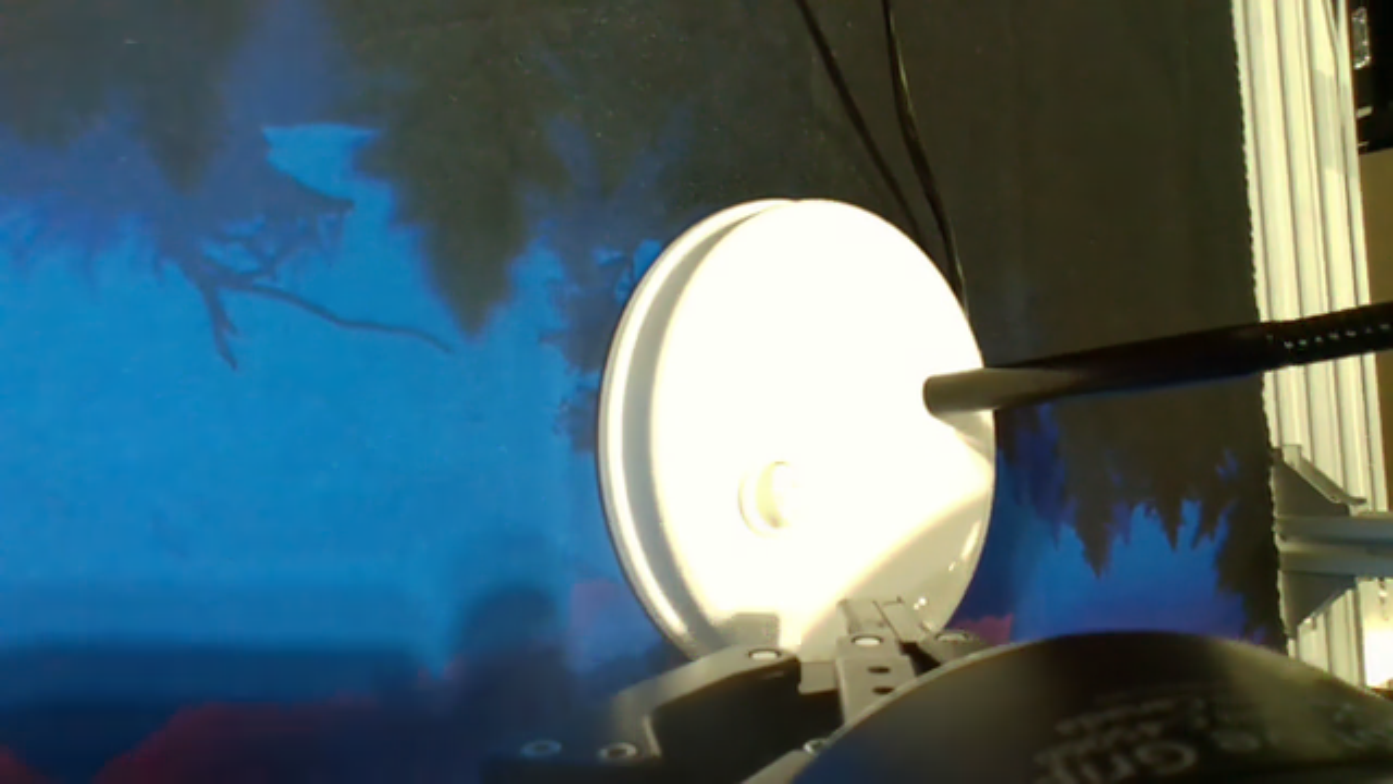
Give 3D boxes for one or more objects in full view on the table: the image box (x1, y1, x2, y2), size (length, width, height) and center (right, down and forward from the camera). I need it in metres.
white round lamp: [599, 200, 995, 660], [0.129, 0.123, 0.030], [0.034, 0.009, 0.285] m

